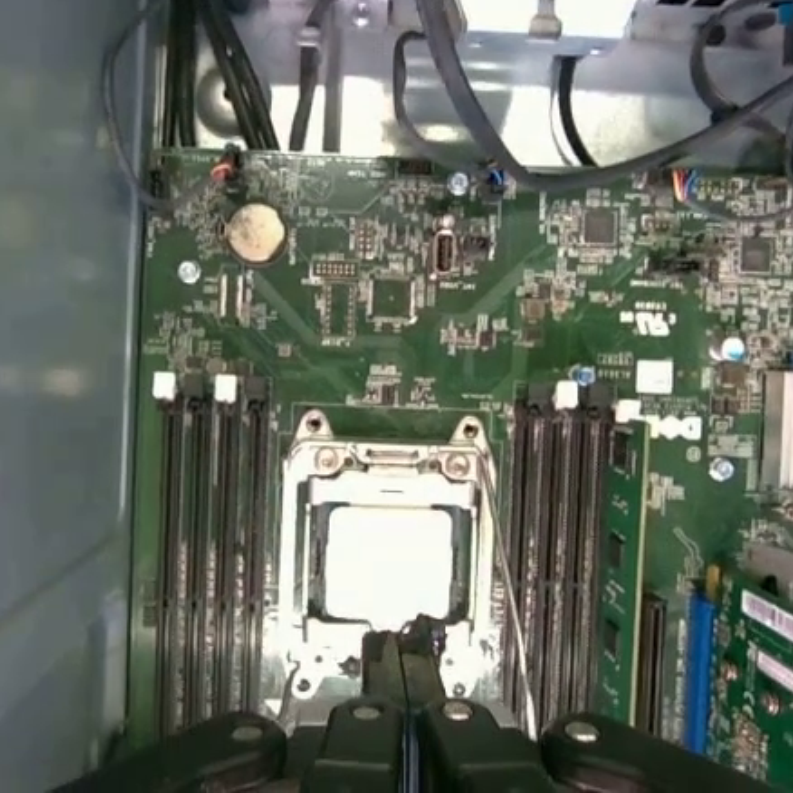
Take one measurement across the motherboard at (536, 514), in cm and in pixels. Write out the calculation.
Real size ≈ 18.7 cm
Endpoints: (526, 716), (553, 199)
Apparent size = √((553 − 526)² + (716 − 199)²) = 518 px
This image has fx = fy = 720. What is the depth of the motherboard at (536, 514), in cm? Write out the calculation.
Distance = focal length × real size / apparent size = 720 × 18.7 / 518 = 26.0 cm
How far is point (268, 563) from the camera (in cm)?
25.7
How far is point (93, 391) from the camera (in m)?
0.217
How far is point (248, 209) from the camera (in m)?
0.250
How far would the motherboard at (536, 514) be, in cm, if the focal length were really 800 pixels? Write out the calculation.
Distance = focal length × real size / apparent size = 800 × 18.7 / 518 = 28.9 cm
